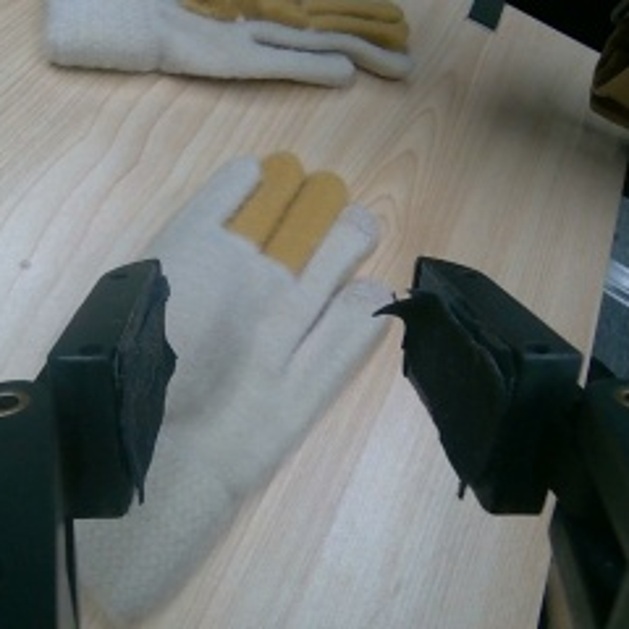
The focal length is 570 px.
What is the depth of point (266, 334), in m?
0.223
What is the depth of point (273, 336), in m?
0.223
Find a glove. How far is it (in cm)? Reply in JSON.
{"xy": [132, 35], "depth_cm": 26.7}
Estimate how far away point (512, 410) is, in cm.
7.7
